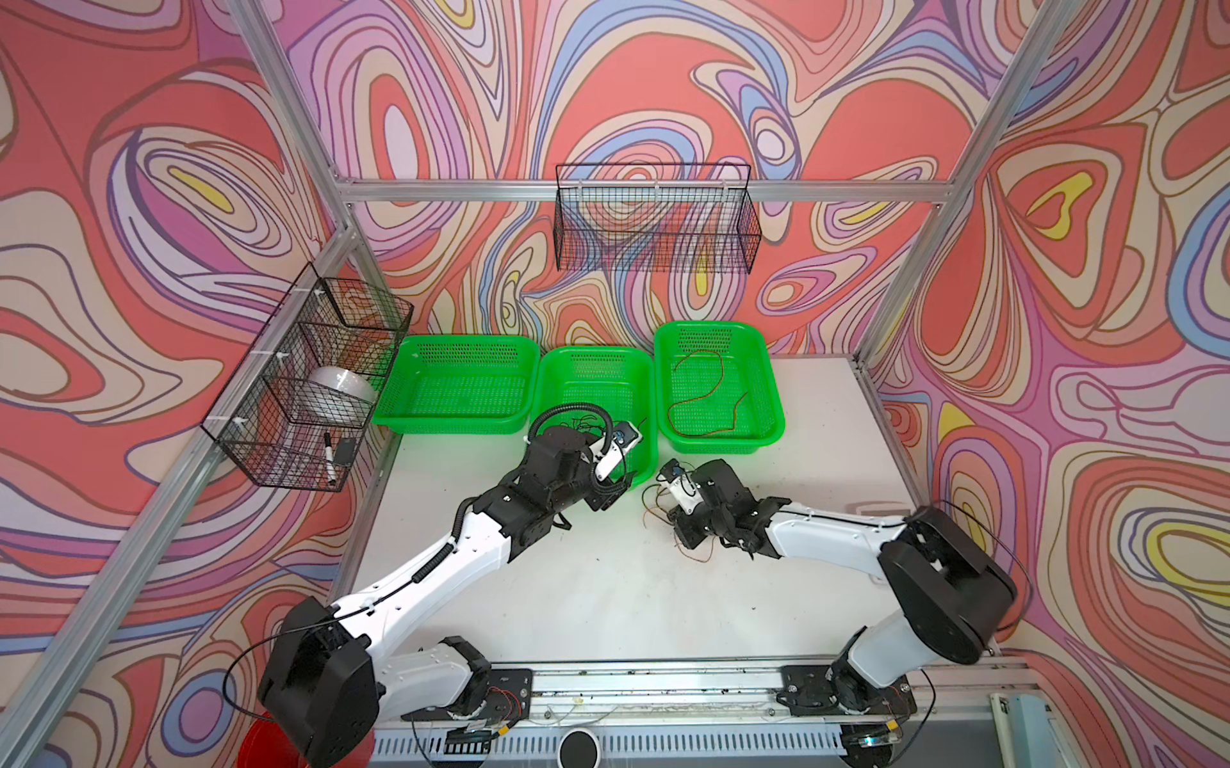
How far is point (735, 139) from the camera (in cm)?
88.6
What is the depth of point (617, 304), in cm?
115.9
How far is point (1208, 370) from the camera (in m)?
0.539
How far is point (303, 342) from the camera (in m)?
0.782
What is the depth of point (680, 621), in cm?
82.4
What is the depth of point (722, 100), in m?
0.845
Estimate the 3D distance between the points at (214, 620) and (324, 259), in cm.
61.1
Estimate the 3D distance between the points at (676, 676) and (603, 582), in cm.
19.6
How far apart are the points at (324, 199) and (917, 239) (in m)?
1.227
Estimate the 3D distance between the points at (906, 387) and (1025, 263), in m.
0.388
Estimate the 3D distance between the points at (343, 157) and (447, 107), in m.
0.226
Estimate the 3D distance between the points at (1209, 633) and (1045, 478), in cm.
24.7
